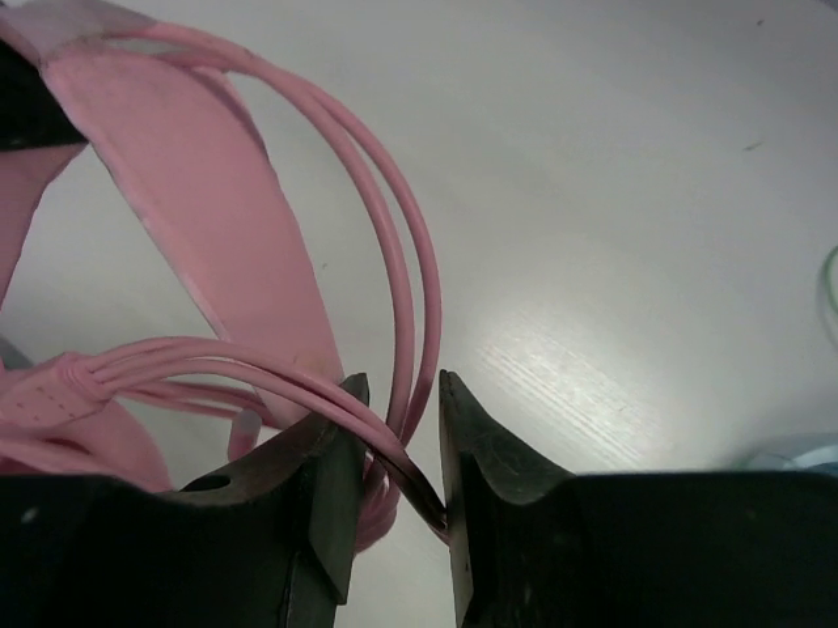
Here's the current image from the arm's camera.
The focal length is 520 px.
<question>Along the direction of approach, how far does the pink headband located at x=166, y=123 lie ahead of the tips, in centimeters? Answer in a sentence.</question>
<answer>In the gripper's forward direction, the gap from the tips to the pink headband located at x=166, y=123 measures 4.6 centimeters.</answer>
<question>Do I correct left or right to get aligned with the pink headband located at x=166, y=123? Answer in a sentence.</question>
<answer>Relative to my fingers, the pink headband located at x=166, y=123 is on my left.</answer>
